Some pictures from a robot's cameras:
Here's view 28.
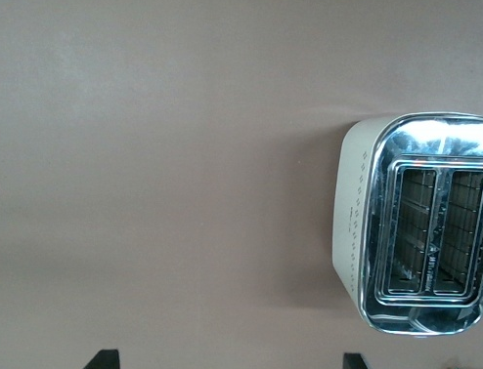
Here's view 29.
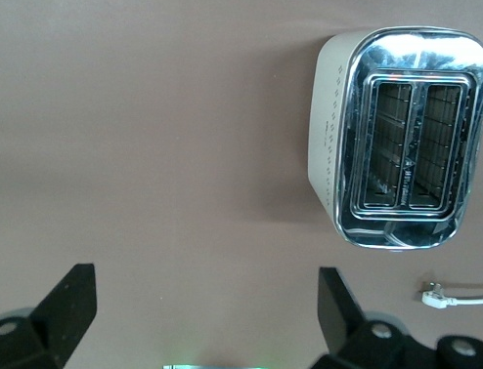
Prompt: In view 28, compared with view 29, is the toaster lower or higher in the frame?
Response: Lower

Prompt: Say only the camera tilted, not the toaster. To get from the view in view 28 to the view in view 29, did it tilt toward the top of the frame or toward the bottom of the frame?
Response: Toward the bottom of the frame

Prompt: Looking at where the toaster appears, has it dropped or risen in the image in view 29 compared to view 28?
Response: Risen

